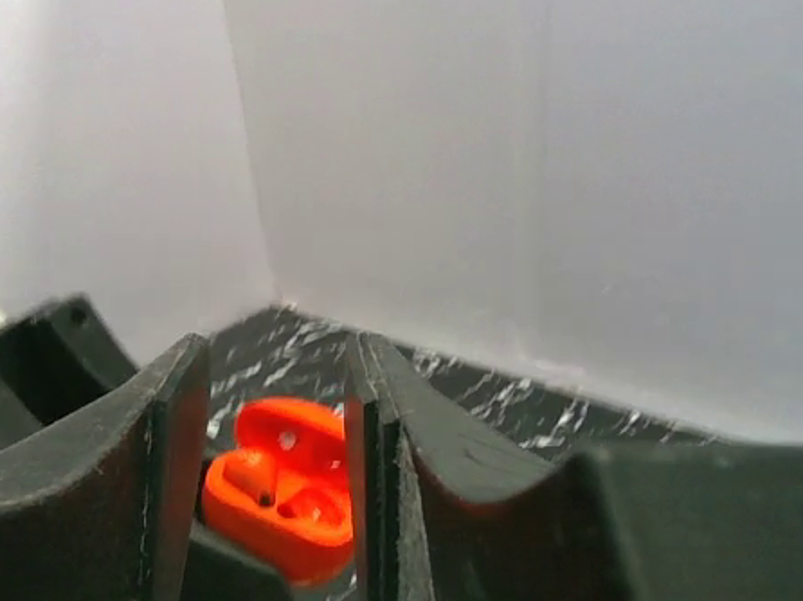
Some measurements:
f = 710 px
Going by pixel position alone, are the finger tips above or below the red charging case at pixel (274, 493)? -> The finger tips appear above the red charging case at pixel (274, 493) in the photo.
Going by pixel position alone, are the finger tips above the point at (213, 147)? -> No.
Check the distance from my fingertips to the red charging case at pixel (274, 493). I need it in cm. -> It measures 7.7 centimeters.
